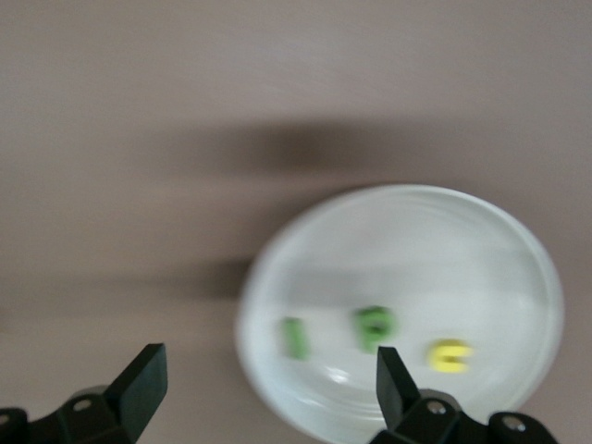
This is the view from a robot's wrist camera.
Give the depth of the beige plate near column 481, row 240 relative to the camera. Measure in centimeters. 22.2cm
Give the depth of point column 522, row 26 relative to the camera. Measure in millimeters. 191mm
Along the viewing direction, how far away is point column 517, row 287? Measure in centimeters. 22.7cm
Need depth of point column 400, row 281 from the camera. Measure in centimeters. 23.8cm
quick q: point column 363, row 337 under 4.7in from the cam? no
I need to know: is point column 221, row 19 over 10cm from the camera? yes
